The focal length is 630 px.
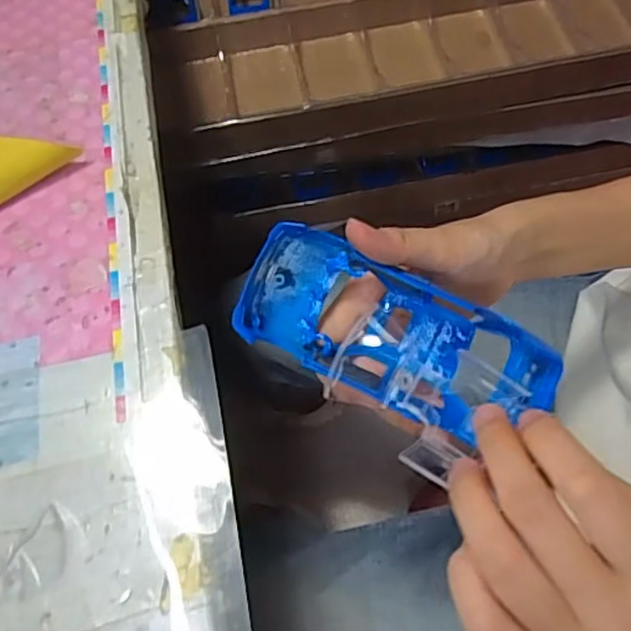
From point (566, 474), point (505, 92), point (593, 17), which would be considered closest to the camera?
point (566, 474)

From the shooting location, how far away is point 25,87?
1.506 feet

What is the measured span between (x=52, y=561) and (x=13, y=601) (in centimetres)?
2.1

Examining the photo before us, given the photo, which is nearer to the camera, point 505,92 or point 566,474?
point 566,474

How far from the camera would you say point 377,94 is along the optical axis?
615 mm

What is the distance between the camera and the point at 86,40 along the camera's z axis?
0.476 meters

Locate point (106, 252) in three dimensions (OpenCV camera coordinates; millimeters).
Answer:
(-126, -43, 400)

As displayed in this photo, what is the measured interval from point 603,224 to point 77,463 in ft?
1.014

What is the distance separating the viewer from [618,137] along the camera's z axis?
73.1cm

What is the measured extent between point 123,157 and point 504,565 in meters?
0.354

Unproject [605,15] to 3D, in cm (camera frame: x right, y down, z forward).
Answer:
(36.4, -37.8, 70.8)

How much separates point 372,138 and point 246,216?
18.1cm

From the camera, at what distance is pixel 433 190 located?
2.522ft

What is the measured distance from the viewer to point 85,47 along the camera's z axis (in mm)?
472

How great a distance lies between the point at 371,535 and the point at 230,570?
0.811 feet

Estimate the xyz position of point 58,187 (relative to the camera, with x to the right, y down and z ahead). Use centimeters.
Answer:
(-16.6, -8.8, 42.2)

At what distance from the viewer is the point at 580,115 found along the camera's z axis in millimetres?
690

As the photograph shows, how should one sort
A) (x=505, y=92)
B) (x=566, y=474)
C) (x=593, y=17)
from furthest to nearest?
(x=593, y=17)
(x=505, y=92)
(x=566, y=474)

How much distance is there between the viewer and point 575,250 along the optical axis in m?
0.332

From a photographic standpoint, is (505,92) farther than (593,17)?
No

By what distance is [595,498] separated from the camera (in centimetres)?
18.1

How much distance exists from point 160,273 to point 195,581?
6.70 inches
